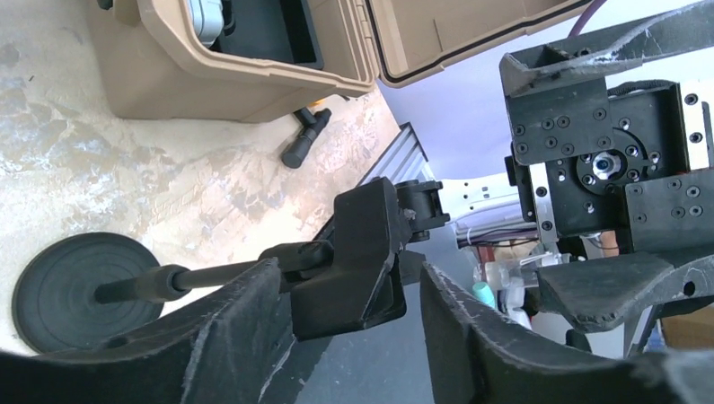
What is the depth value of the open tan case seen at [253, 66]? A rough figure will do. About 31 centimetres.
What is the depth value of the point at [73, 286]? A rough figure will do. About 32 centimetres.
What is the depth value of the point at [609, 46]? A rough figure will do. About 17 centimetres.
What is the depth value of the point at [622, 44]? A rough figure will do. About 16 centimetres.
What is the depth value of the point at [5, 54]? A rough figure will do. About 33 centimetres.
What is the depth value of the point at [662, 244]? A rough figure will do. About 20 centimetres.
Which one is more in the foreground, the point at [90, 81] or the point at [640, 162]? The point at [640, 162] is the nearer one.
dist the open tan case seen at [253, 66] to the point at [5, 54]? A rough figure will do. 22 centimetres or so.
